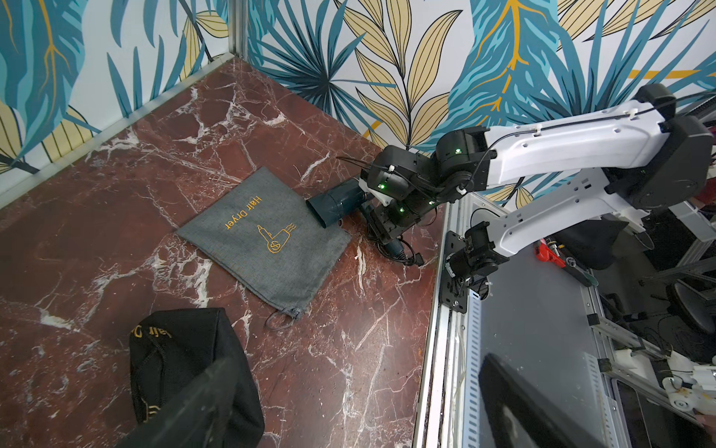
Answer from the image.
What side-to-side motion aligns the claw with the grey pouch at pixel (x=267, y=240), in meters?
0.173 to the left
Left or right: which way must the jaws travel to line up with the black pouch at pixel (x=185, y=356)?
left
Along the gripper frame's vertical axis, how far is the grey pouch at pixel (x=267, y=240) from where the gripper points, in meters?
0.159 down
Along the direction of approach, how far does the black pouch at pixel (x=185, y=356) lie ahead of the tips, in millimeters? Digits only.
132
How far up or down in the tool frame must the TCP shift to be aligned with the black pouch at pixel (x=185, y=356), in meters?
0.172 down
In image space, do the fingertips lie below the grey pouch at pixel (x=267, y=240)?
yes
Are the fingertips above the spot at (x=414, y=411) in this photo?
yes
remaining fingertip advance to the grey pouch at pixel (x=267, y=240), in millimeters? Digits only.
357
